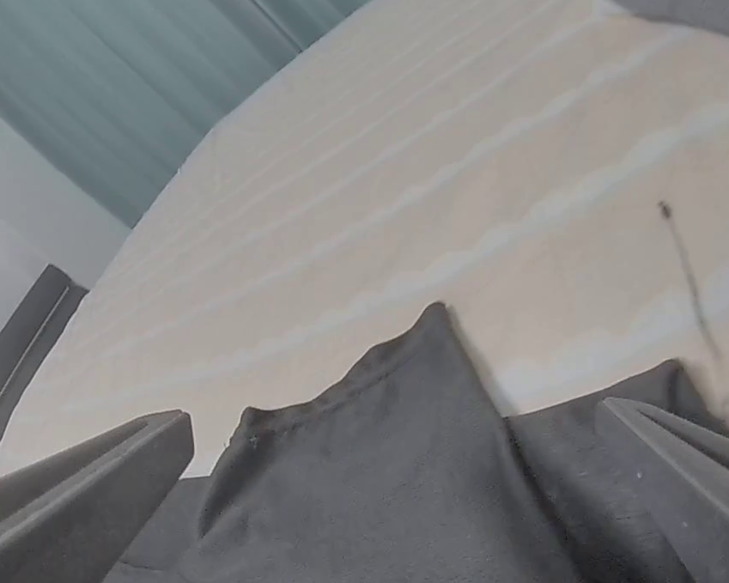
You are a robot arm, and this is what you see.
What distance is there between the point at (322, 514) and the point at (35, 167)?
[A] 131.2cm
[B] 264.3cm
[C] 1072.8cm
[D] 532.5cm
B
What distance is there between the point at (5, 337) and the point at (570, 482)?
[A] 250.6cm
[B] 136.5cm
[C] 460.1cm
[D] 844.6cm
A
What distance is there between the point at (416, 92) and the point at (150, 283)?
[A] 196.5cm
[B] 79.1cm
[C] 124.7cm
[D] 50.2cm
D
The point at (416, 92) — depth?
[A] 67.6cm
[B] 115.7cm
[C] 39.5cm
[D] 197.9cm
C
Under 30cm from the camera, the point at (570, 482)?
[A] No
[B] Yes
B
